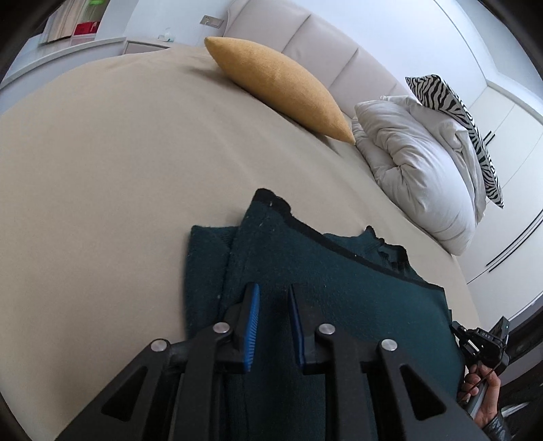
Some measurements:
Prompt: Which is farther from the spot the photo was taken from, point (378,81) or the yellow cushion?
Response: point (378,81)

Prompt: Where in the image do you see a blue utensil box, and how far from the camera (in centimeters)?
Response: not in the image

Prompt: Give a pixel on the sweater, and its distance along the optical axis in centimeters.
Response: (351,300), 16 centimetres

Prompt: How far from the camera would you say point (282,404) is? Roughly is fine.
Response: 8 centimetres

Prompt: Need the camera-distance difference: the bed at (101,169) minus point (358,399). Roughly is fine.
Response: 7 centimetres

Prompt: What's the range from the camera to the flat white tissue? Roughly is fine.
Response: not in frame

Prompt: Give a pixel on a pillow, and its distance along the optical axis in centimeters.
Response: (424,169), 42 centimetres

